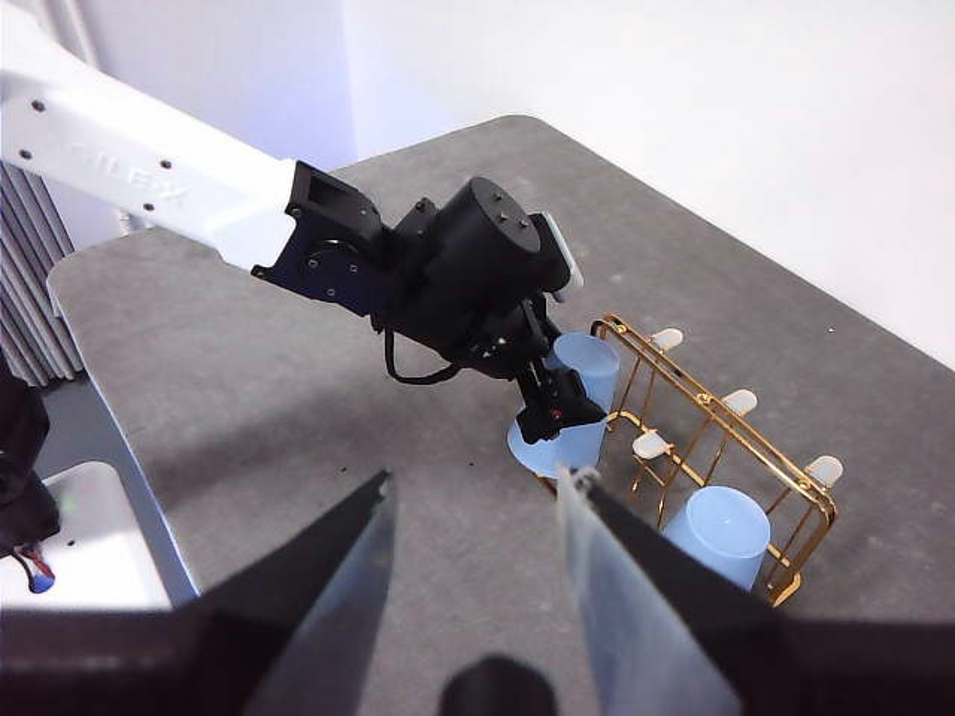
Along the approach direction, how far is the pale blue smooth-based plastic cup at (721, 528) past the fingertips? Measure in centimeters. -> 27.4
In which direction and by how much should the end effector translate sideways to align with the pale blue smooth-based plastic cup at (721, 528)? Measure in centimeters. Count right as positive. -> 15.5
